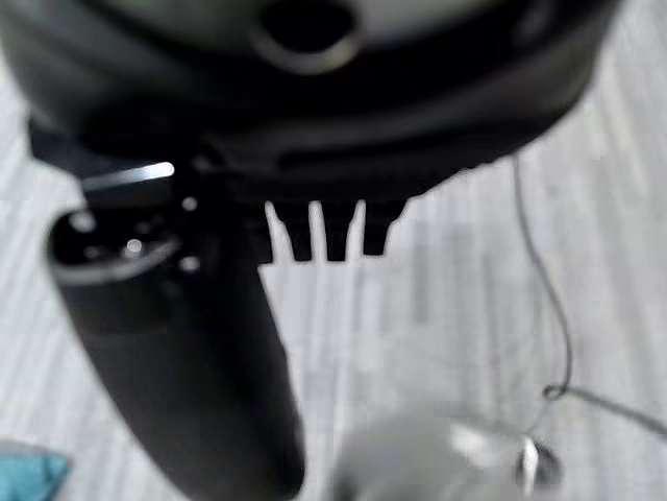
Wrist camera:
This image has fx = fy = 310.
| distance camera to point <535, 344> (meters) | 0.592 |
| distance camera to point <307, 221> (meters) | 0.120 |
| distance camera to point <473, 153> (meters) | 0.068 |
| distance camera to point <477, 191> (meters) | 0.714 |
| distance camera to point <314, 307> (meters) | 0.736 |
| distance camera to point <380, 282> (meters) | 0.713 |
